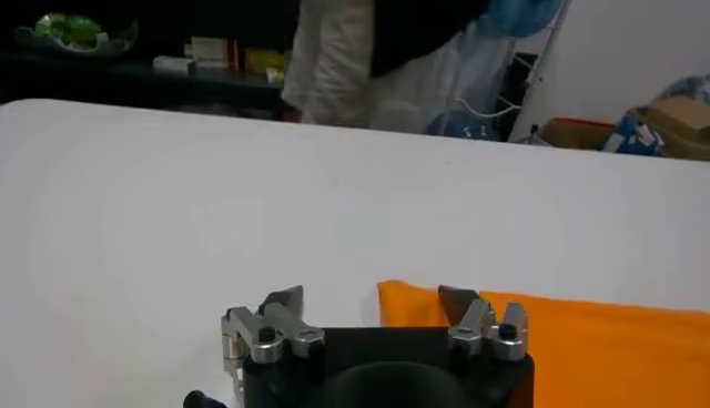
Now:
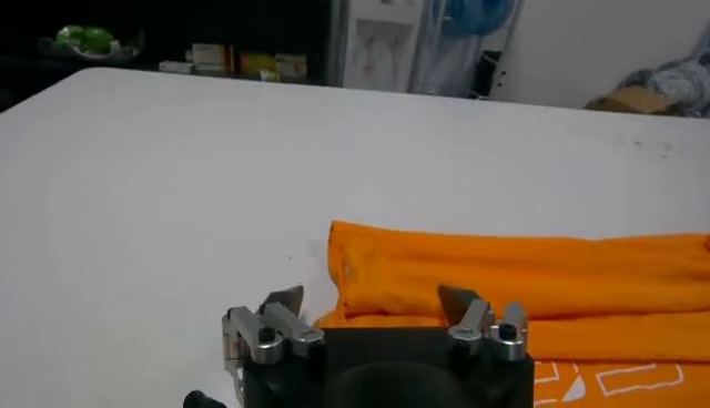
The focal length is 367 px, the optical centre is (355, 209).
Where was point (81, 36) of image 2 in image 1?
[64, 26]
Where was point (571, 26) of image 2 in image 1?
[616, 27]
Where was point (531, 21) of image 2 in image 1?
[572, 21]
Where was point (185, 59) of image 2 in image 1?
[184, 54]
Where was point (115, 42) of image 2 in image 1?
[103, 35]
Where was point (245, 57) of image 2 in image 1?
[251, 53]
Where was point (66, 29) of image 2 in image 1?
[46, 17]
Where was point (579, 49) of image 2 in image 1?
[622, 53]
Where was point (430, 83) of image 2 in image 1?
[457, 88]
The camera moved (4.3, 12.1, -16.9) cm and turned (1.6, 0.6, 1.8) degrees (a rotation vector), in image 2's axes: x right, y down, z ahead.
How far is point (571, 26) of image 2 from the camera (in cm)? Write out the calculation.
Same point in image 1: (616, 27)
Lens distortion: small
With the camera's turn undone = (616, 27) rotated by (-1.6, -0.6, -1.8) degrees = (601, 33)
Shift in x = 601 − 571 = 30 px
Pixels from centre = 601 − 355 = 246 px
Depth = (focal length × move right − pixels from centre × move ahead) / shift = (367 × 4.3 − 246 × (-16.9)) / 30 = (1578.1 − (-4157.4)) / 30 = 5735.5 / 30 = 191.2 cm
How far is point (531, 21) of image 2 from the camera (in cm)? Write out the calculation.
Same point in image 1: (572, 21)
Lens distortion: small
With the camera's turn undone = (572, 21) rotated by (-1.6, -0.6, -1.8) degrees = (558, 28)
Shift in x = 558 − 531 = 27 px
Pixels from centre = 558 − 355 = 203 px
Depth = (focal length × move right − pixels from centre × move ahead) / shift = (367 × 4.3 − 203 × (-16.9)) / 27 = (1578.1 − (-3430.7)) / 27 = 5008.8 / 27 = 185.5 cm
